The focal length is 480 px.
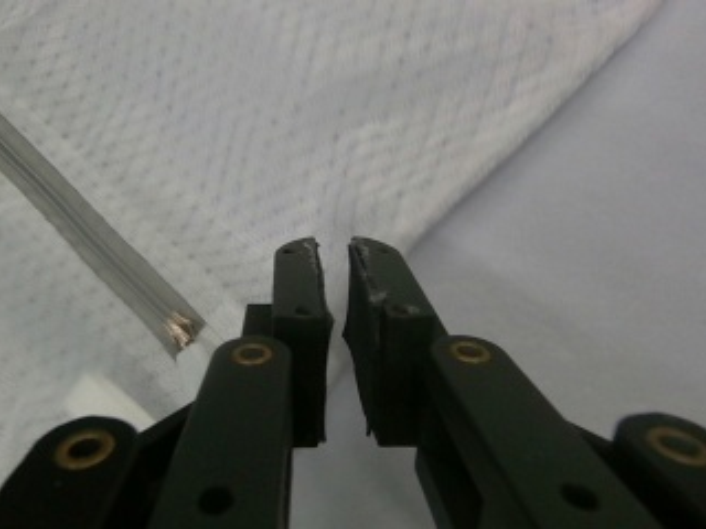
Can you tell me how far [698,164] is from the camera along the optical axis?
12.9 cm

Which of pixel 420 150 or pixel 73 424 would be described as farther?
pixel 420 150

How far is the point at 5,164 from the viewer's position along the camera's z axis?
0.495ft

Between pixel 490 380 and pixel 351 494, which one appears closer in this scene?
pixel 490 380

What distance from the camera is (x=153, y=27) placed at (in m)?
0.16

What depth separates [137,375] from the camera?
113 mm

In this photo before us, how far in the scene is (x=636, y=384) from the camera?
11.1 cm

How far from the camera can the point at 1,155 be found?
0.499 feet

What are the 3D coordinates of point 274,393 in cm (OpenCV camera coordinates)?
(-1.0, 1.6, 6.0)

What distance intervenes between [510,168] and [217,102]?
9.2 cm

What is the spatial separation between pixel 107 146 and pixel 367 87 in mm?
87

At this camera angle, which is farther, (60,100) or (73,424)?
(60,100)

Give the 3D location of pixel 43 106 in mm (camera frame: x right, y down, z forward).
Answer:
(-109, -56, 158)

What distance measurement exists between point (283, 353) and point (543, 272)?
3.14 inches

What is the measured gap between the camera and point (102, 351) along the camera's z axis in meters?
0.12

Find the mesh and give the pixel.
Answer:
[226, 133]

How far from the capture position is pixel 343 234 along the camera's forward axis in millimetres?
118
